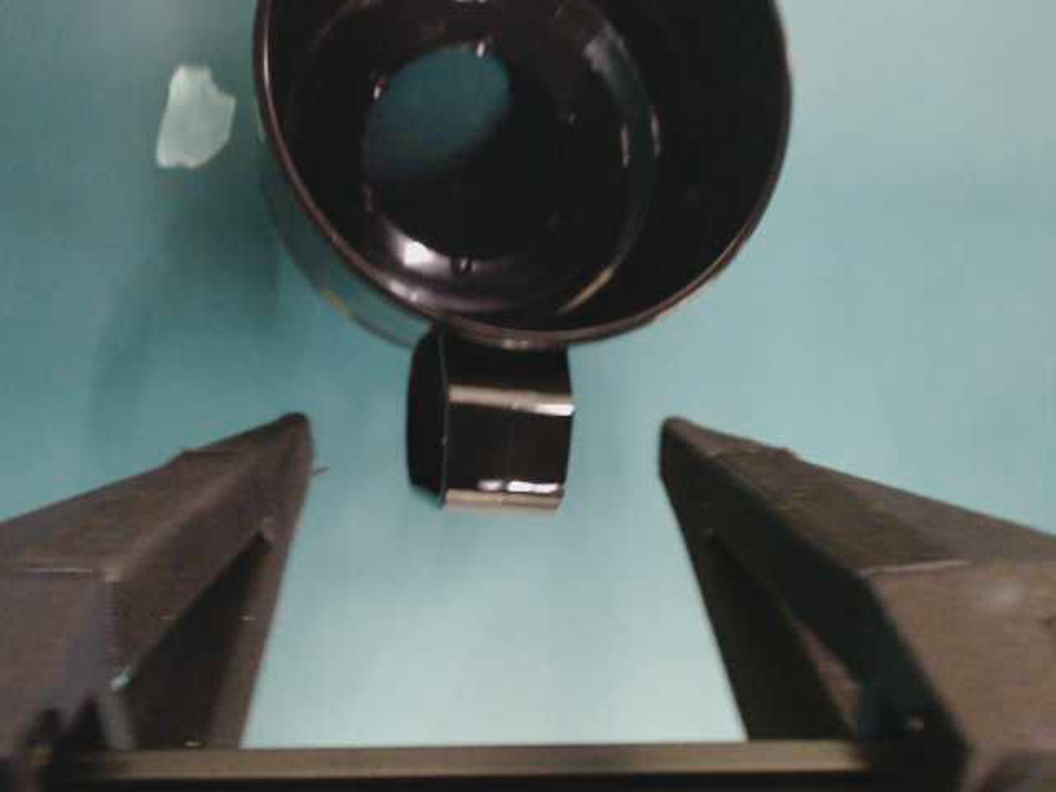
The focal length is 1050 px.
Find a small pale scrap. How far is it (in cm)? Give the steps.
Pixel: (200, 111)
Endpoints: (188, 167), (207, 68)
Span in the image = √((207 − 188)² + (167 − 68)²) = 101 px
Actual span ≈ 1.8 cm
Distance = focal length × actual span / span in the image = 1050 × 1.8 / 101 = 18.7 cm
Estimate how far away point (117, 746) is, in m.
0.098
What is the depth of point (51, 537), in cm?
10.5
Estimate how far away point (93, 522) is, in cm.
11.0
